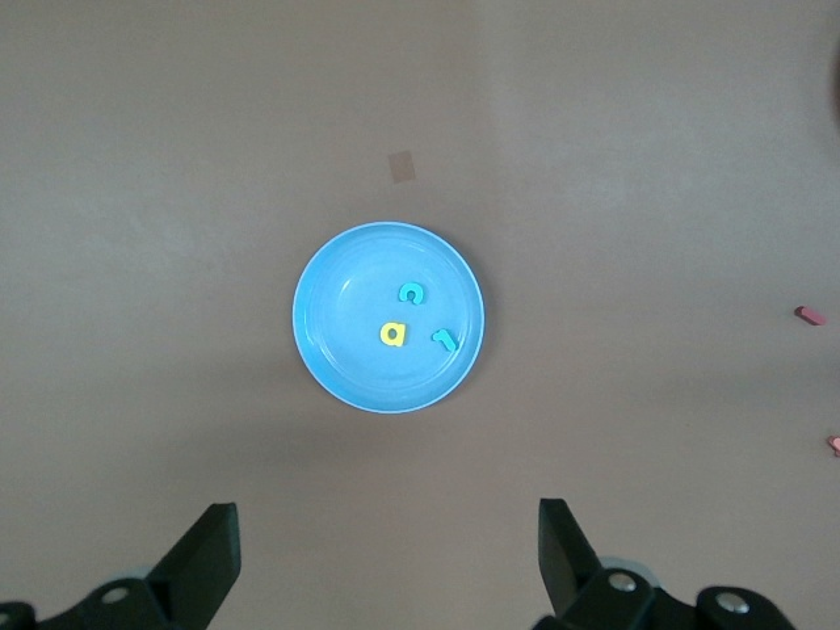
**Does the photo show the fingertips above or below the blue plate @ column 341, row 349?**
In the photo, the fingertips are below the blue plate @ column 341, row 349.

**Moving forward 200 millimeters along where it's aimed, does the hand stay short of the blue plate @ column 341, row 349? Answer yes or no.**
yes

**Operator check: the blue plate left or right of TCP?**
The blue plate is positioned to the gripper's left.

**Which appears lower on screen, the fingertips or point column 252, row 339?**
In the picture, the fingertips appear lower than point column 252, row 339.

